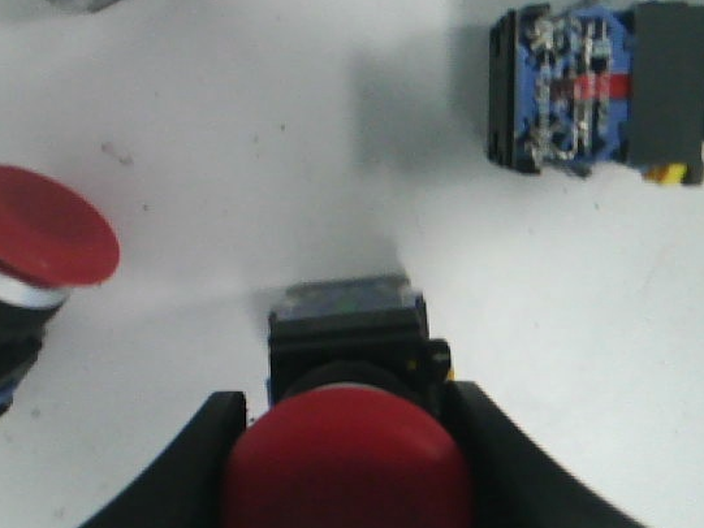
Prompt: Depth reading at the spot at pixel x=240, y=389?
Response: ~17.4 cm

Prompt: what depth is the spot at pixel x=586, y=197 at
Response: ~16.0 cm

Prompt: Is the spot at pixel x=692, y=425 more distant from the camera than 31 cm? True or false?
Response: false

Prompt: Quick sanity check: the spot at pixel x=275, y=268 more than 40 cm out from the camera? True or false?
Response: false

